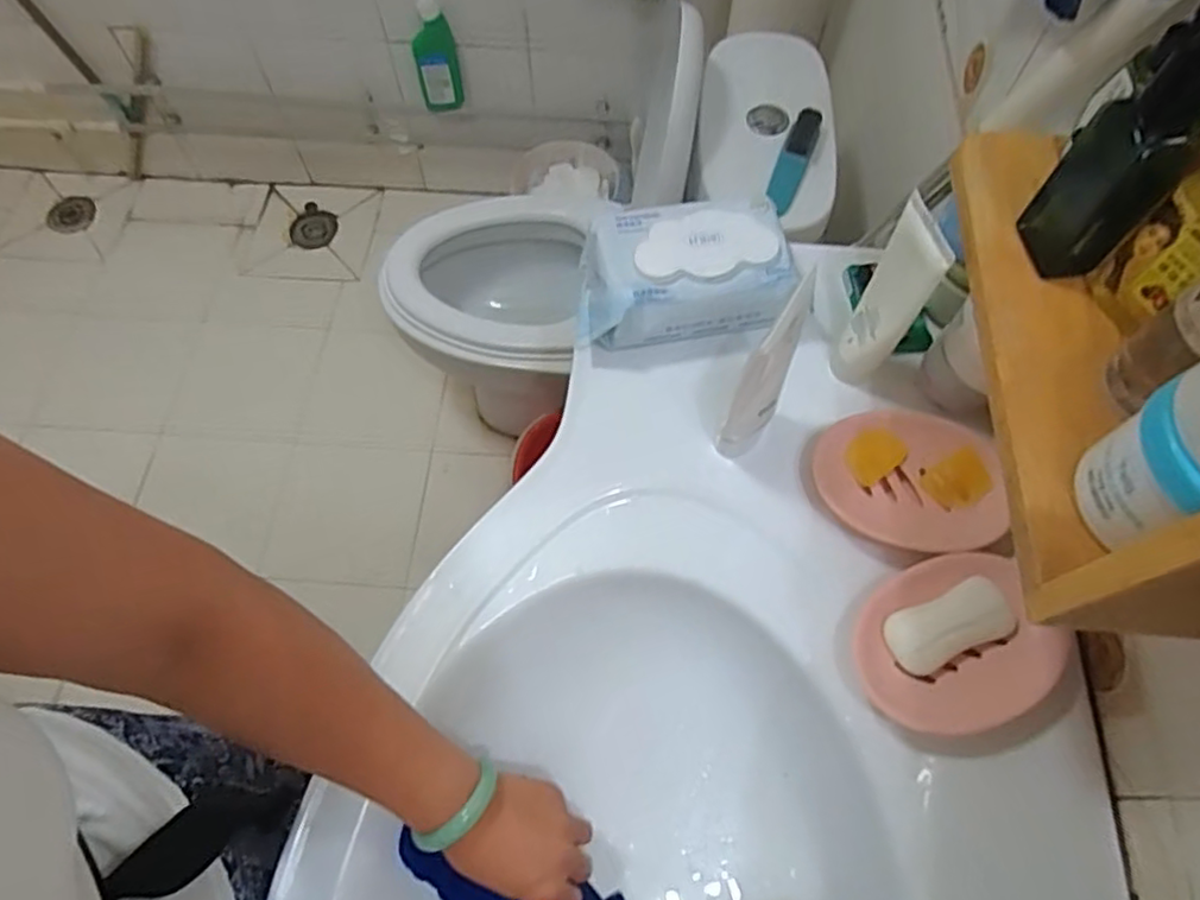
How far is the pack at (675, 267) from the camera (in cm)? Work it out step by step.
Opposite edges: (581, 295), (798, 272)
Actual size ≈ 18.8 cm
Apparent size = √((798 - 581)² + (295 - 272)²) = 218 px
Focal length ≈ 730 px
Depth = focal length · actual size / apparent size = 730 · 18.8 / 218 = 63.0 cm
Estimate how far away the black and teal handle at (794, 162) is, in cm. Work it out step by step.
Opposite edges: (818, 110), (776, 213)
Actual size ≈ 14.0 cm
Apparent size = √((818 - 776)² + (213 - 110)²) = 111 px
Depth = focal length · actual size / apparent size = 730 · 14.0 / 111 = 92.1 cm
